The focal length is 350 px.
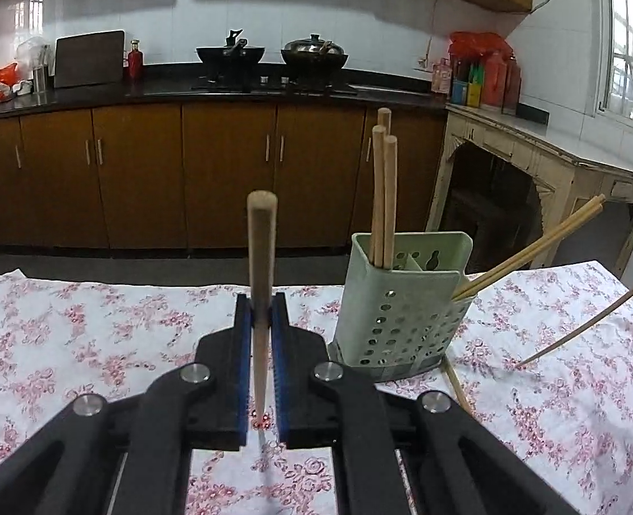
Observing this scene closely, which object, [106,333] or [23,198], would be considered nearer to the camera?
[106,333]

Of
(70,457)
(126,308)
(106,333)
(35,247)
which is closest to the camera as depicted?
(70,457)

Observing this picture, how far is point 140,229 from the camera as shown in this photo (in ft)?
4.675

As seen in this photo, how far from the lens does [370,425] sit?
6.9 cm

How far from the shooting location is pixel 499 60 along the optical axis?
1551 millimetres

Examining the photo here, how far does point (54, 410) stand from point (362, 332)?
30.4 centimetres

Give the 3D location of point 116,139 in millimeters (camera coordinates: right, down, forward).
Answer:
(-795, -466, 1179)

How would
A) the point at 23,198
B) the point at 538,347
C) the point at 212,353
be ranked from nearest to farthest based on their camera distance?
1. the point at 212,353
2. the point at 538,347
3. the point at 23,198

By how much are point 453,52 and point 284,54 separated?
43.57 inches

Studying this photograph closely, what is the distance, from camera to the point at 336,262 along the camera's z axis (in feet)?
5.552

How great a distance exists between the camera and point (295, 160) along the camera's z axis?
1424 mm

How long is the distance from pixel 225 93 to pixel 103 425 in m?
1.355

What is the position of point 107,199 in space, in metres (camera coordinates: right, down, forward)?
(-0.900, -0.239, 1.305)

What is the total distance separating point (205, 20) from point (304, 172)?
3.272 ft

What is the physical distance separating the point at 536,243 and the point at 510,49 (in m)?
2.166

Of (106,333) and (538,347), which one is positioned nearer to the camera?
(106,333)

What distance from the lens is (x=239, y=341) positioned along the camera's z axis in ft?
0.321

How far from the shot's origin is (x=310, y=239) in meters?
1.669

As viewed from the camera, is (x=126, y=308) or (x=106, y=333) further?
(x=126, y=308)

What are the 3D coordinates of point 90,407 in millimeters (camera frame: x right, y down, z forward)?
(-49, 36, 62)

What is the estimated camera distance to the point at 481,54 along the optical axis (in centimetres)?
163.2

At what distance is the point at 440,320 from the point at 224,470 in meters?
0.234

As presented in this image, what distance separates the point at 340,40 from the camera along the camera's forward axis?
65.86 inches
